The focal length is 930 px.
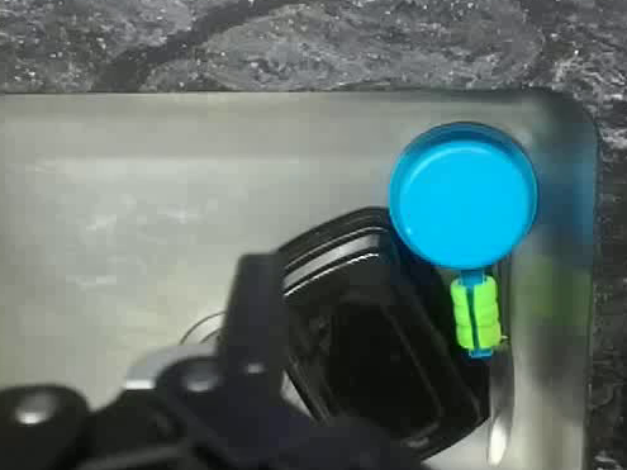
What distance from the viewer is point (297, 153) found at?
752 mm

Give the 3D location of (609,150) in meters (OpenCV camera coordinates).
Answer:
(0.193, -0.055, 0.593)

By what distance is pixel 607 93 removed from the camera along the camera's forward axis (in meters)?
0.580

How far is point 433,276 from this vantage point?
2.533 ft

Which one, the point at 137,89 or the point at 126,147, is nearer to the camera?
the point at 137,89

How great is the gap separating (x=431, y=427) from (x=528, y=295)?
0.450ft

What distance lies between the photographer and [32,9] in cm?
60.0

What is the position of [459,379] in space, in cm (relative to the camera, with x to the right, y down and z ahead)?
(12.0, 11.8, 76.7)

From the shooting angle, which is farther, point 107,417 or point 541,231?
point 541,231

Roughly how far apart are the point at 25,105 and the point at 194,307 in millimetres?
215

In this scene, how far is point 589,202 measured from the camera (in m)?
0.625

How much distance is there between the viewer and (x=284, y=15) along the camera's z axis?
1.901 ft

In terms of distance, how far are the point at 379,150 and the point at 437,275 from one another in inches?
4.62

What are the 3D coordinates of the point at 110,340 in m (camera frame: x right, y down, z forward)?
(-0.173, 0.089, 0.817)

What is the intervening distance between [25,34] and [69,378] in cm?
34.0

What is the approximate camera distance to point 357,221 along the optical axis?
75.9 centimetres

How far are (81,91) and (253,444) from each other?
54.8 cm

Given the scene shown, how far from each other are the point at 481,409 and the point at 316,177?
24.0cm

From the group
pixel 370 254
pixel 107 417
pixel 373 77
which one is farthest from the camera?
pixel 370 254

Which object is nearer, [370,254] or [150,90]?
[150,90]

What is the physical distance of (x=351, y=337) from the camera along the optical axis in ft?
2.522

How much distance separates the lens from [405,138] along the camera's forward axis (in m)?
0.742

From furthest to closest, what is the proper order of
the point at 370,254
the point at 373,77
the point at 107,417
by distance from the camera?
1. the point at 370,254
2. the point at 373,77
3. the point at 107,417
